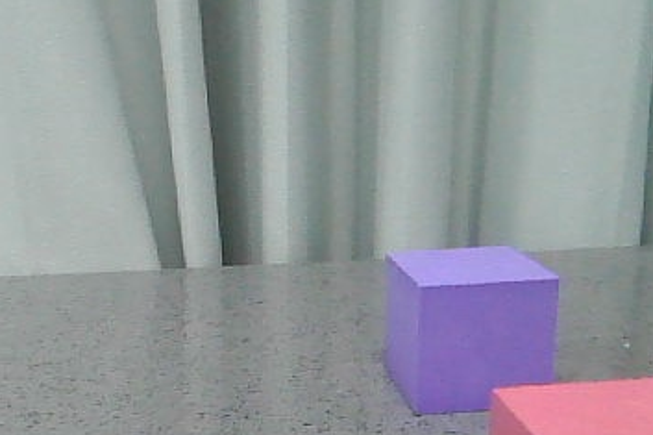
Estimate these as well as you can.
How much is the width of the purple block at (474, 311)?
Around 3.1in across.
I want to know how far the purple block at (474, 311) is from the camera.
About 15.3in from the camera.
